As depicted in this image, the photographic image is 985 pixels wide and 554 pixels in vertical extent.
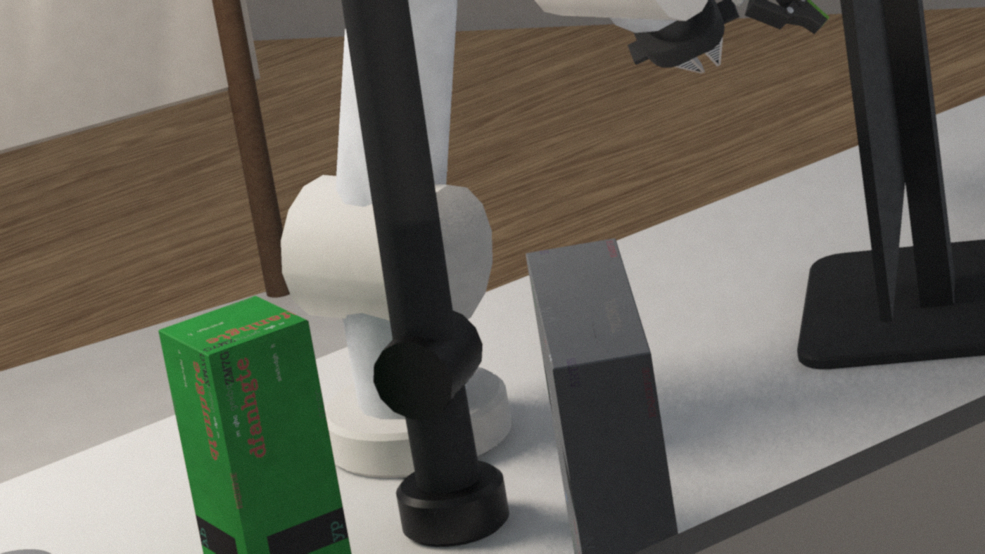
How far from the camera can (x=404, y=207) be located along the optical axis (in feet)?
7.614

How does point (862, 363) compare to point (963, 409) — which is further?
point (862, 363)

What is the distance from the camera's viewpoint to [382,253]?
7.694 feet

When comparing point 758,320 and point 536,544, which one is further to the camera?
point 758,320

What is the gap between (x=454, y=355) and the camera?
2.359m

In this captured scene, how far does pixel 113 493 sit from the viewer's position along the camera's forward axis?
8.446ft

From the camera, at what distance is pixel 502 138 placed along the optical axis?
537.4cm

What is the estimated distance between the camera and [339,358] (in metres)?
2.762

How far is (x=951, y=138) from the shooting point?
9.940ft

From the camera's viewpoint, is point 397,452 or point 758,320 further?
point 758,320

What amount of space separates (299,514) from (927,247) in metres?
0.581

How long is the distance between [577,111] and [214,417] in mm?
3208

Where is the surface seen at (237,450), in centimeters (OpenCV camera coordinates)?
(-16.5, 11.2, 227.1)

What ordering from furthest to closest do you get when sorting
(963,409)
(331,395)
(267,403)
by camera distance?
(331,395) → (267,403) → (963,409)

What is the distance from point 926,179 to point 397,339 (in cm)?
47.2

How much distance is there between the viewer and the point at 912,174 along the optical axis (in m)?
2.607

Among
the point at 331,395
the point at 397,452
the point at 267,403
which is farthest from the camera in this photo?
the point at 331,395

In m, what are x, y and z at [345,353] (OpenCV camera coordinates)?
(-0.116, 0.060, 2.771)

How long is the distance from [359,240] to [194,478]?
24.0cm

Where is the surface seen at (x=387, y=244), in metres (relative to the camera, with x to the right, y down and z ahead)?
(-0.070, -0.022, 2.336)

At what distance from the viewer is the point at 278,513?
2.299 m

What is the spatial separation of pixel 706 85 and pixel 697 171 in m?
0.411

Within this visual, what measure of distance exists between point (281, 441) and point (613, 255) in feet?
1.133
